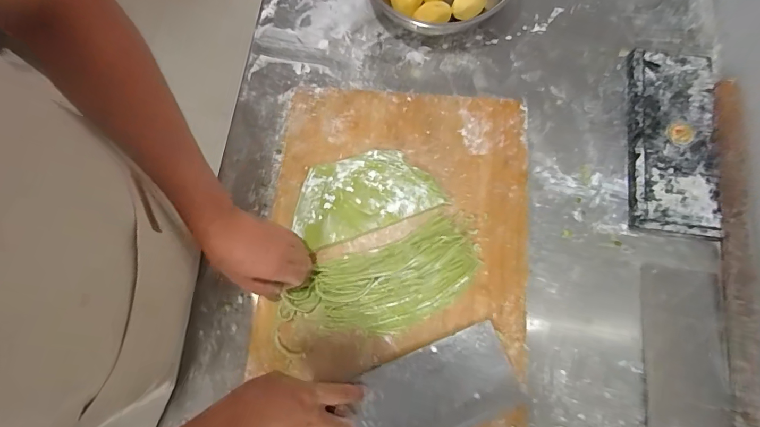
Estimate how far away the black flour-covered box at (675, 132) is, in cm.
64.4
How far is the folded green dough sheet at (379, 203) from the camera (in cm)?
61.9
